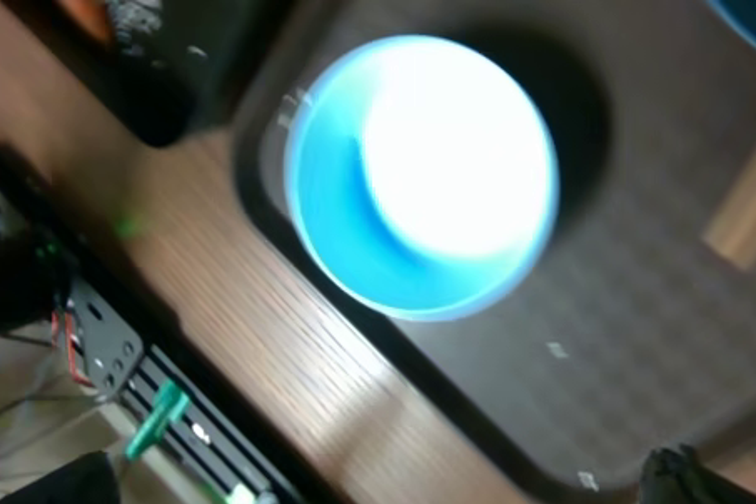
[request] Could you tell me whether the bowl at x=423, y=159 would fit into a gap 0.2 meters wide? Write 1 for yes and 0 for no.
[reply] 1
